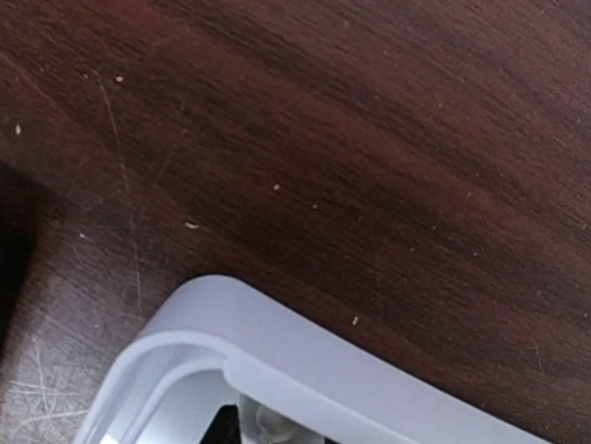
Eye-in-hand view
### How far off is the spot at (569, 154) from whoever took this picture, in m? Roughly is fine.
0.10

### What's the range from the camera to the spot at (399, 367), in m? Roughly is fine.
0.11

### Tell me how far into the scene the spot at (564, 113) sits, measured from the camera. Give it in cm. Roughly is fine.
10

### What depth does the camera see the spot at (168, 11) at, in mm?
94

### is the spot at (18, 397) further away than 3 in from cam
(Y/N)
Y

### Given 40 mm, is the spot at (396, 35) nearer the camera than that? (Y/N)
N

